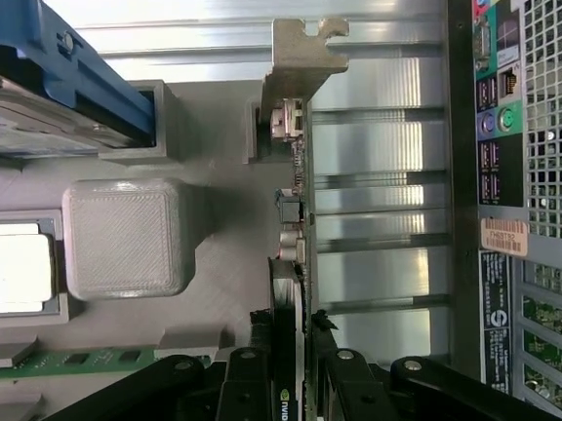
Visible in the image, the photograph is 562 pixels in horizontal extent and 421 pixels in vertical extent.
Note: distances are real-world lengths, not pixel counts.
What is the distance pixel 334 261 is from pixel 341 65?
0.518 feet

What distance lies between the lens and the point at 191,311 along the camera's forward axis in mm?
233

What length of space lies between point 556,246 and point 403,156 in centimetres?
9.7

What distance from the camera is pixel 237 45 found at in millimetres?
233

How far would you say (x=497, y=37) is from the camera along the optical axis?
20.4 centimetres

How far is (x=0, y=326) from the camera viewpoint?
21.0cm

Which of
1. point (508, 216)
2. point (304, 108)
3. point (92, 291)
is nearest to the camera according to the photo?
point (92, 291)

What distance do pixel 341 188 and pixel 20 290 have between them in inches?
7.61

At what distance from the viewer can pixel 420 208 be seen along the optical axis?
24.6cm

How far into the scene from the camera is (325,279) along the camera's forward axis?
24.4 cm

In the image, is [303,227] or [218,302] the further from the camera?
[218,302]

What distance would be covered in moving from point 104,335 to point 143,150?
0.12 meters

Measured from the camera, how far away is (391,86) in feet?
0.79

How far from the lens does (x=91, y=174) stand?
22.1cm

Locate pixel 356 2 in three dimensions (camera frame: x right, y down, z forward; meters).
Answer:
(0.047, -0.129, 0.236)

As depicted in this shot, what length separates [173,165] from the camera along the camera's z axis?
22.7 cm

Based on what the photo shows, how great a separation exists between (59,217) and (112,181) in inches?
5.78

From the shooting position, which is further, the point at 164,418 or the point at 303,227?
the point at 303,227

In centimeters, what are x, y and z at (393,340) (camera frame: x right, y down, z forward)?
(7.3, 8.4, 24.9)

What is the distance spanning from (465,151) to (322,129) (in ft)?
0.28

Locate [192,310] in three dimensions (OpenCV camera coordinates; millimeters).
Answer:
(-54, 61, 234)

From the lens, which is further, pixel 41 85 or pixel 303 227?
pixel 303 227

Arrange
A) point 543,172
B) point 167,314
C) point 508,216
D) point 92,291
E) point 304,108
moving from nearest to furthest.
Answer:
point 92,291 → point 304,108 → point 543,172 → point 508,216 → point 167,314
